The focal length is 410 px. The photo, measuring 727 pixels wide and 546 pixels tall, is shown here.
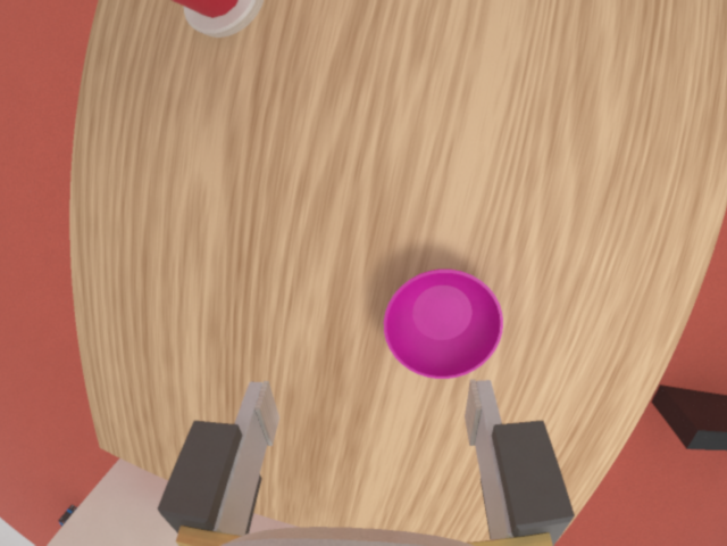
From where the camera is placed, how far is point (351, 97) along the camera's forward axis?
36.6 cm

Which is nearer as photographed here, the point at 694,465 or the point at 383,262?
the point at 383,262

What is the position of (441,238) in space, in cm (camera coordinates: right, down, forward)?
(7.7, -3.4, 39.4)

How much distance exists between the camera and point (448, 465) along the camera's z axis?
18.82 inches

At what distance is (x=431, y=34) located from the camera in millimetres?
337

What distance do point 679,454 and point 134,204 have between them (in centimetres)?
221.7

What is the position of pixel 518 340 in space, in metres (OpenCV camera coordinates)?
(0.168, 0.074, 0.414)

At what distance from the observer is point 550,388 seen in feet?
1.398

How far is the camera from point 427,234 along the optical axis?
15.57 inches

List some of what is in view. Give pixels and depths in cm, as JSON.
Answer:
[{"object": "bowl", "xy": [443, 323], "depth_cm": 41.6}]

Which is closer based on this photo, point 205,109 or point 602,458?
point 205,109

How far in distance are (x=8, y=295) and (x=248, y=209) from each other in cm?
225.9

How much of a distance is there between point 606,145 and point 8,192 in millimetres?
2352

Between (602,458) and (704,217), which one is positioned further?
(602,458)

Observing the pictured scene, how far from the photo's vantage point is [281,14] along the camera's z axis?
34.9 cm

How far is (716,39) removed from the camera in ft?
0.904

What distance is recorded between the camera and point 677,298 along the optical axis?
37.1 cm

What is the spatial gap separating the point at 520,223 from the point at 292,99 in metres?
0.259
